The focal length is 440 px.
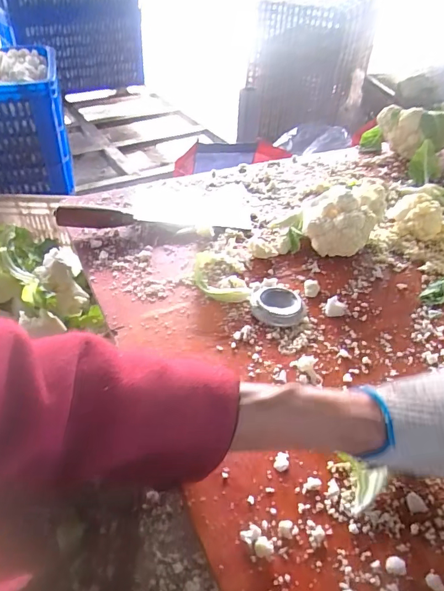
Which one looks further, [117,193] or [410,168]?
[410,168]

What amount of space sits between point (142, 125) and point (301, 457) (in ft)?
4.821

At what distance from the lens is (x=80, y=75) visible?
171.0 centimetres

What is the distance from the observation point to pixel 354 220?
522 millimetres

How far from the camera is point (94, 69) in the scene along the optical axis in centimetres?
169.4

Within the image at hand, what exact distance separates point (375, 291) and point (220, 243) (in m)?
0.203

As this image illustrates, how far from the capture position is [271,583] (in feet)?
0.941

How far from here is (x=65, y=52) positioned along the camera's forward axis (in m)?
1.661

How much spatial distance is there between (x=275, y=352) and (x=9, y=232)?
1.868 feet

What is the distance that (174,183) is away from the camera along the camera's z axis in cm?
70.7

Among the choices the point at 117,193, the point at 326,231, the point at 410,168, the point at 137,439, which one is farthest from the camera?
the point at 410,168

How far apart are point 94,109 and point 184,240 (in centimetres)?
145.5

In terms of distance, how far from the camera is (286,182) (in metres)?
0.719

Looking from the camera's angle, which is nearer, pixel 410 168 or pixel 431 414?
pixel 431 414

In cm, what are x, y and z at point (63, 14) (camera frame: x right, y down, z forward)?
(-58.6, -104.1, 161.0)

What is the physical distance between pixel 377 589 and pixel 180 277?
0.353 meters

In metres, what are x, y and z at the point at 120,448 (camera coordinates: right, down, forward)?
(-0.063, 0.094, 0.268)

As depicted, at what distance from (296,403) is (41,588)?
1.790ft

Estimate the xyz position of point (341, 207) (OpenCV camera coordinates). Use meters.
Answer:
(0.148, -0.110, 0.540)

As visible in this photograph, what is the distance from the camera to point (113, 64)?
1.783 meters

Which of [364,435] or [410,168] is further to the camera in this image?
[410,168]

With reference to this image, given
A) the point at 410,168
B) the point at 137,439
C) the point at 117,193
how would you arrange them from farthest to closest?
1. the point at 410,168
2. the point at 117,193
3. the point at 137,439

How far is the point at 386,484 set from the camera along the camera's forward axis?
33.7cm
